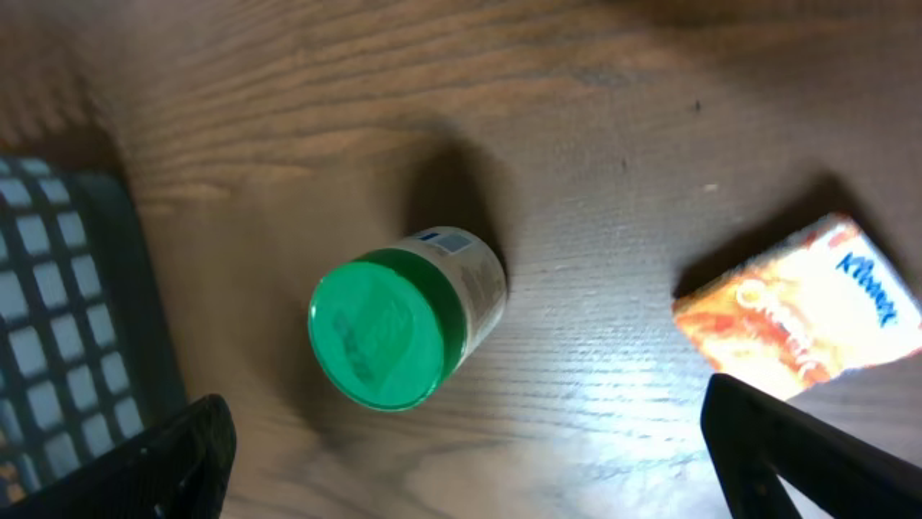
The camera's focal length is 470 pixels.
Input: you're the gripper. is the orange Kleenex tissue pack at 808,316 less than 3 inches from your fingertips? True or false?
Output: False.
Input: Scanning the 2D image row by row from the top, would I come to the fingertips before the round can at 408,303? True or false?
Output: False.
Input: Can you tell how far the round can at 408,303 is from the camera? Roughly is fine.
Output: 7 inches.
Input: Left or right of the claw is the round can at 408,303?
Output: Left.
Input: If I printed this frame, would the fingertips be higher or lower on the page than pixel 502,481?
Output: Higher.
